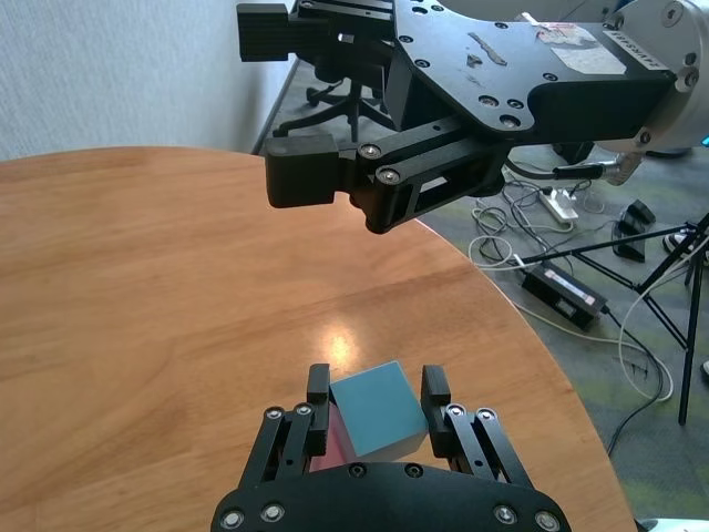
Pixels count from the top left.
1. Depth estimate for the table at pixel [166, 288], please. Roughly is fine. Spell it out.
thirty centimetres
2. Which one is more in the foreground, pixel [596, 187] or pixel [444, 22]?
pixel [444, 22]
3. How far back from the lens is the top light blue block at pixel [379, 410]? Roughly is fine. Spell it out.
seventeen centimetres
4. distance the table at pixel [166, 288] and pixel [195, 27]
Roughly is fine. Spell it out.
ninety-two centimetres
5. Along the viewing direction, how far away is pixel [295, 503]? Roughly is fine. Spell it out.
ten centimetres
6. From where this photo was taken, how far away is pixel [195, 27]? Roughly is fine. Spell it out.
ninety-nine centimetres
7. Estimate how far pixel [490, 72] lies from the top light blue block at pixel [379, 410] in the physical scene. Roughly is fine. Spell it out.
twelve centimetres
